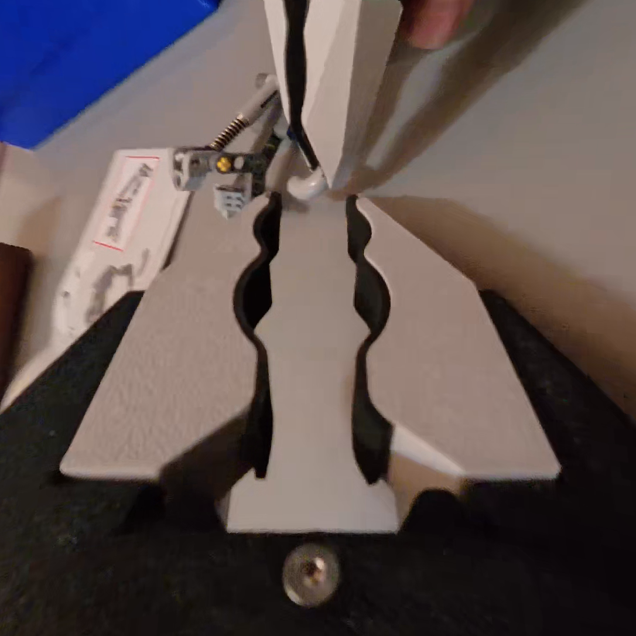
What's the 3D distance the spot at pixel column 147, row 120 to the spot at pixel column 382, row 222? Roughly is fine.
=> Roughly 235 mm.
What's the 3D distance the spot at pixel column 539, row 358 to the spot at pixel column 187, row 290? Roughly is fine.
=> Roughly 67 mm.
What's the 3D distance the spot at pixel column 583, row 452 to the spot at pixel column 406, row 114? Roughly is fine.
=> Roughly 132 mm.
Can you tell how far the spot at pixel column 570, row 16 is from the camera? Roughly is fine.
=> That's 131 mm.
